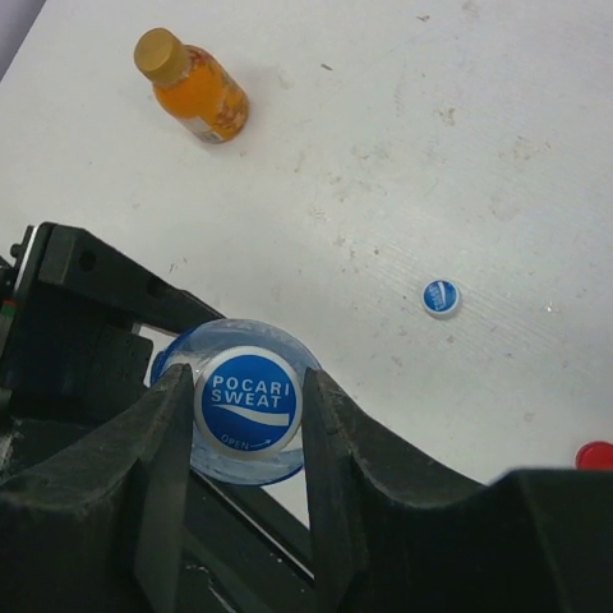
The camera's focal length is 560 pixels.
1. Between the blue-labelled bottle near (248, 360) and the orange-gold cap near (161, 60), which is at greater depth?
orange-gold cap
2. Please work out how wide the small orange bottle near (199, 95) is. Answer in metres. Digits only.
0.060
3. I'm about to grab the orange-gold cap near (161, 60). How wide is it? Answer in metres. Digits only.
0.044
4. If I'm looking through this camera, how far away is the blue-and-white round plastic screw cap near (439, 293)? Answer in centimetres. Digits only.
43.0
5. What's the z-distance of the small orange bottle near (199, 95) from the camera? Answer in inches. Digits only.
18.8
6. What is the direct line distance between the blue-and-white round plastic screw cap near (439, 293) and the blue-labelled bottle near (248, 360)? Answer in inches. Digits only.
12.7
